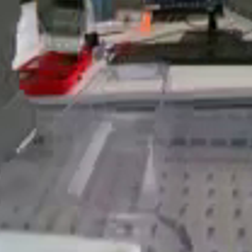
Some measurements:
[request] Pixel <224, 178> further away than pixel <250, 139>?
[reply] no
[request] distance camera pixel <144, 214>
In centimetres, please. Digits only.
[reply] 31.8
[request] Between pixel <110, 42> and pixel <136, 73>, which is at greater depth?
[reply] pixel <110, 42>
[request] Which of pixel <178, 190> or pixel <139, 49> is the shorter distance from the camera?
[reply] pixel <178, 190>
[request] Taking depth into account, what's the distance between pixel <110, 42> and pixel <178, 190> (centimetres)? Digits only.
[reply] 93.6
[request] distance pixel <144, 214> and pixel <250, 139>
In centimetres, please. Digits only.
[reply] 17.5
